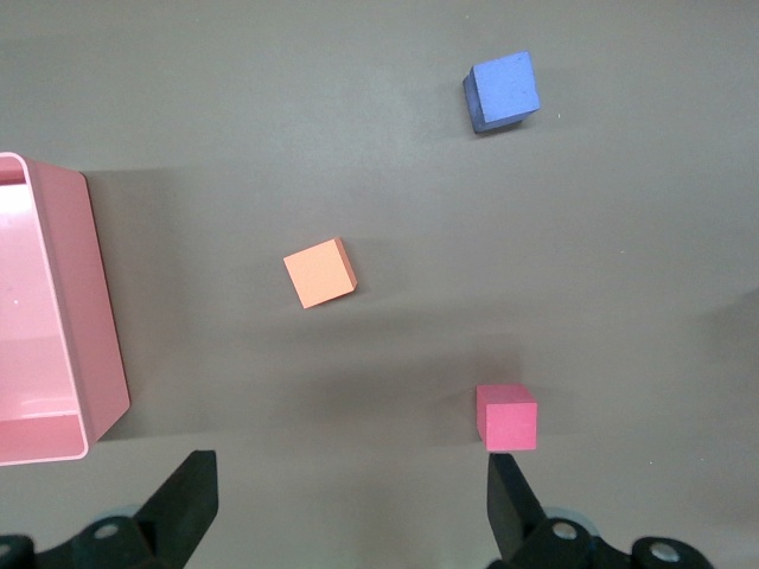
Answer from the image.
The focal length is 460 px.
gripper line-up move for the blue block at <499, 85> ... Right 5 in / up 10 in
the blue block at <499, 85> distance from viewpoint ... 18 in
